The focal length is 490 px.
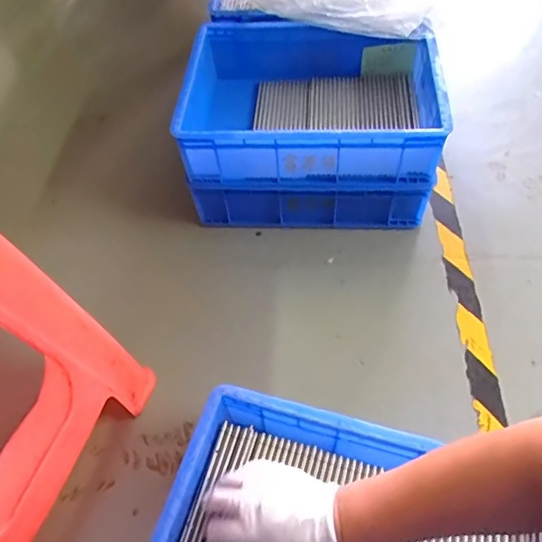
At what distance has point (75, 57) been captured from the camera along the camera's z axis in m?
1.457

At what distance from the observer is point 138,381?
0.667 m

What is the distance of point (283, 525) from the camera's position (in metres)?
0.471

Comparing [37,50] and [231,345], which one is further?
[37,50]

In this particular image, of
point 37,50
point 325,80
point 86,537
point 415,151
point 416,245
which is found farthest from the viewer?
point 37,50

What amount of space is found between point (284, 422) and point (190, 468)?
0.398 ft

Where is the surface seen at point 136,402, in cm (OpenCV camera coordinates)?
(-18.5, 18.1, 67.3)

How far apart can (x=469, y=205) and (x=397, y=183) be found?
0.540 feet

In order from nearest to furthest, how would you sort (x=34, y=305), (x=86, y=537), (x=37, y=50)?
1. (x=34, y=305)
2. (x=86, y=537)
3. (x=37, y=50)

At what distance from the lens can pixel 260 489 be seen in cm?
49.9

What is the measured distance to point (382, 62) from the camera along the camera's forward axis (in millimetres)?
831

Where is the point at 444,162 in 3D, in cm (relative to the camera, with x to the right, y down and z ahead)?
(32.4, -20.3, 91.7)

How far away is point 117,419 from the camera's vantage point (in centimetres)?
68.4

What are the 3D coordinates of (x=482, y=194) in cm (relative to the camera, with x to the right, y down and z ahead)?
(36.1, -13.1, 83.8)

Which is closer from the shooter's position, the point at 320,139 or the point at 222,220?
the point at 320,139

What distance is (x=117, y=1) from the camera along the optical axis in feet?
4.871

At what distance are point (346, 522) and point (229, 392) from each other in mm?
198

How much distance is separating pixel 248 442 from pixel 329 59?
648 mm

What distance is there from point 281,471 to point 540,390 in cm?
38.4

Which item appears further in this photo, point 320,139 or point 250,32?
point 250,32

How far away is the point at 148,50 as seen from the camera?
1.242m

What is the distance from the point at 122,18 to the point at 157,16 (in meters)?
0.186

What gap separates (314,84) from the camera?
0.914 meters
